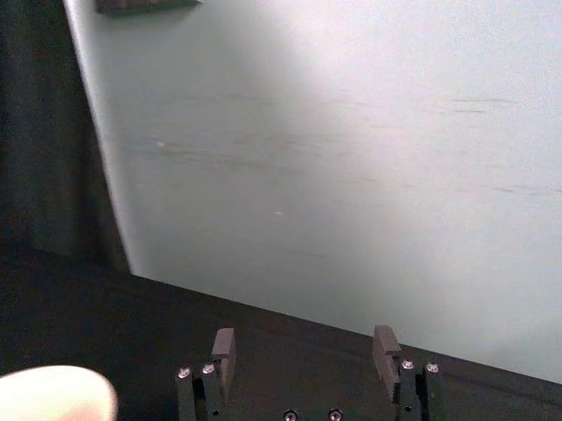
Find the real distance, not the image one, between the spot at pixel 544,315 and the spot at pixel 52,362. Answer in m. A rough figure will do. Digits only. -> 0.77
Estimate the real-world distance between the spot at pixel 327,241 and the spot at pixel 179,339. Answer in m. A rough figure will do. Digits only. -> 0.40
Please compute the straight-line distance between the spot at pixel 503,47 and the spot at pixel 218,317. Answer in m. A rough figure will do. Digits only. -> 0.59
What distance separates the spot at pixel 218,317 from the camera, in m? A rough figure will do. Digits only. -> 0.46
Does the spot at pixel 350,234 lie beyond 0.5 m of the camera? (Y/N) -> Y
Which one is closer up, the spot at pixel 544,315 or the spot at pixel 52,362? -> spot at pixel 52,362
